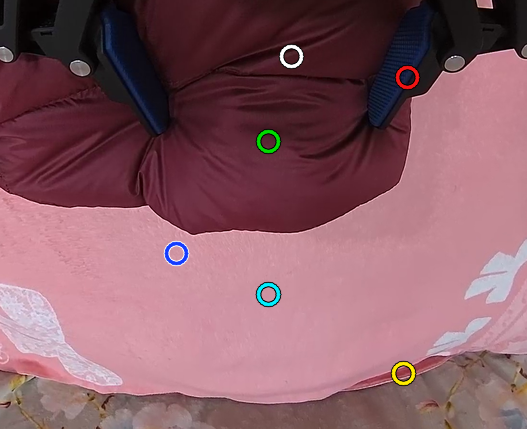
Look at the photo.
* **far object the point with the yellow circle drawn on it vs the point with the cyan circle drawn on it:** The point with the yellow circle drawn on it.
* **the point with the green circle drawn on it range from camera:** 99 millimeters.
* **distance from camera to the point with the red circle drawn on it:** 77 millimeters.
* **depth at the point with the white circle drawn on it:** 88 millimeters.
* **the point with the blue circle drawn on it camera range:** 211 millimeters.
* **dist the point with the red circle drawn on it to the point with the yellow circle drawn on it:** 499 millimeters.
